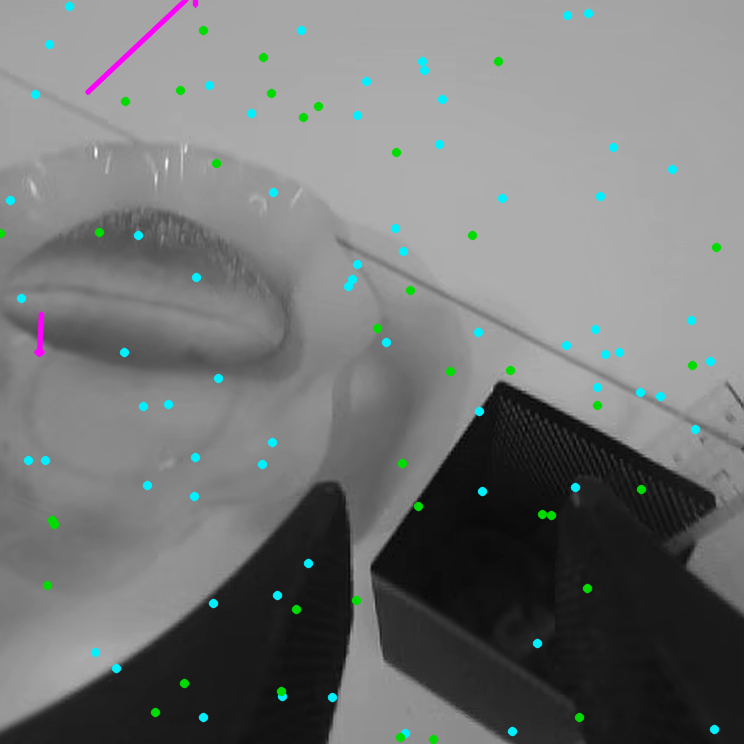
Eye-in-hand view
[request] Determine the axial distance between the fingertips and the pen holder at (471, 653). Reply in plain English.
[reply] 51 millimetres from the fingertips.
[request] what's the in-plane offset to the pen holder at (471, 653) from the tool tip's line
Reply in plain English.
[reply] Move the gripper 6 millimetres right and 86 millimetres down.
